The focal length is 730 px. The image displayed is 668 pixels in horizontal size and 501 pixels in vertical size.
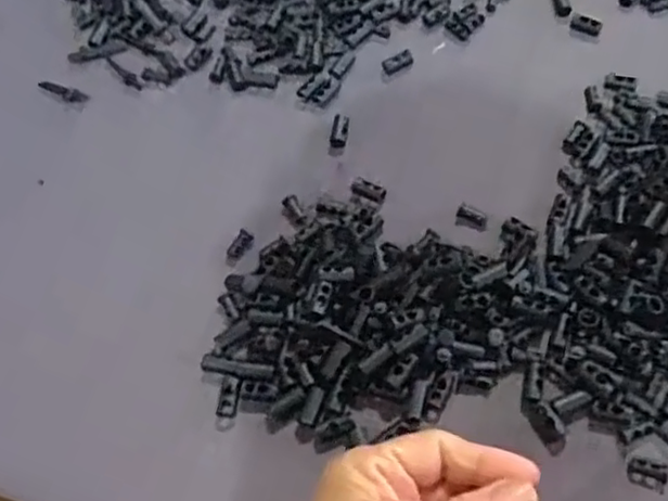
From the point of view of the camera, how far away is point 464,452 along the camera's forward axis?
0.285 m

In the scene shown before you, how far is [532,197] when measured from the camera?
0.391 metres

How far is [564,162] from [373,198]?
10.9 centimetres

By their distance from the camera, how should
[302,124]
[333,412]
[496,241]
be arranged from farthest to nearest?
[302,124] → [496,241] → [333,412]

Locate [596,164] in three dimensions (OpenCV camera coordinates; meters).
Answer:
(0.144, -0.047, 0.392)

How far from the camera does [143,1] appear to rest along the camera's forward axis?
0.483 meters

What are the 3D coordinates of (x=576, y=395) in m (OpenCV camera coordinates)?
(0.111, 0.067, 0.329)

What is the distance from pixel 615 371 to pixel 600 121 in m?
0.150

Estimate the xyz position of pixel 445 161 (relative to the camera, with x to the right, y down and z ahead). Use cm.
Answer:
(6.3, -5.1, 41.2)

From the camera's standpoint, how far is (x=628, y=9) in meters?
0.447

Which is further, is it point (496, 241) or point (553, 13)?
point (553, 13)

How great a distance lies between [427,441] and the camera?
287 millimetres

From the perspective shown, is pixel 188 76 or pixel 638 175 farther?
pixel 188 76

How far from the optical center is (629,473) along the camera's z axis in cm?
31.8

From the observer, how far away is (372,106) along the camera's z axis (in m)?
0.431

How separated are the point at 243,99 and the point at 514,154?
0.541ft

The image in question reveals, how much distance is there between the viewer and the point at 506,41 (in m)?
0.446

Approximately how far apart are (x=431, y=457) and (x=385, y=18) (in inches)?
11.28

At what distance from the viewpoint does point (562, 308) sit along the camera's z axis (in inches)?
13.68

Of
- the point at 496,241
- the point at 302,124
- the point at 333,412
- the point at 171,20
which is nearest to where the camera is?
the point at 333,412

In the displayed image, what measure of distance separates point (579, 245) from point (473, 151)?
8.5 centimetres

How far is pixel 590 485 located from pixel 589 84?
0.228 meters

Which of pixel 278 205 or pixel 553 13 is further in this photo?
pixel 553 13
